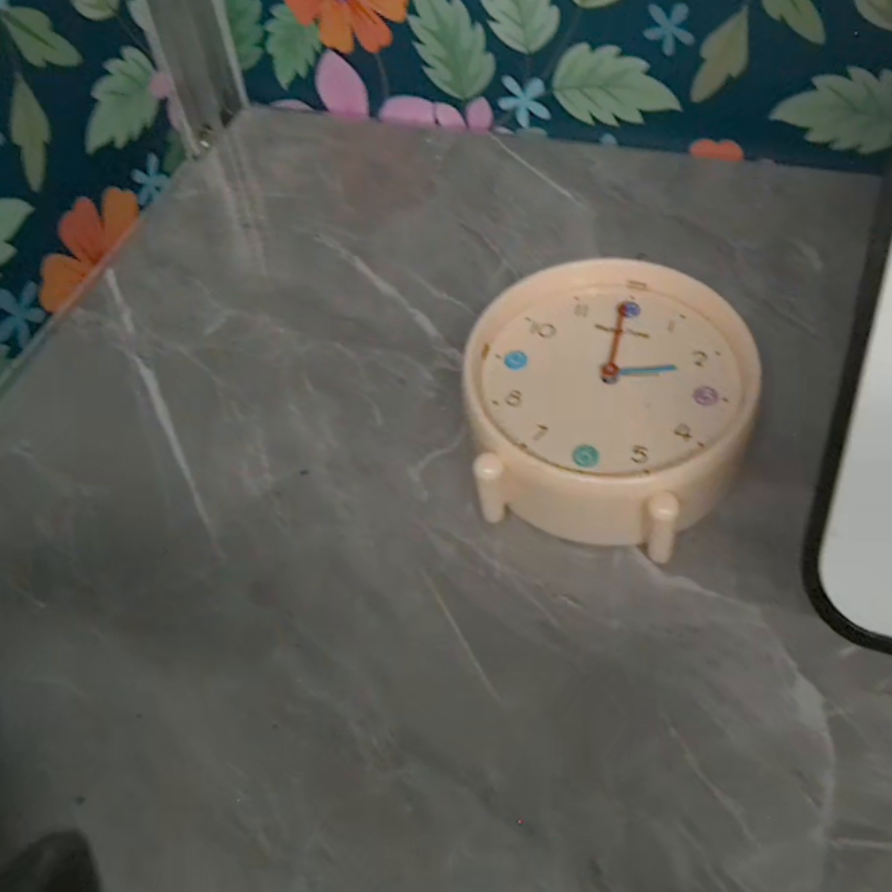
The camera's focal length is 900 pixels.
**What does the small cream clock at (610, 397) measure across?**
11.9 cm.

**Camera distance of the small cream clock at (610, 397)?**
36.6 cm.

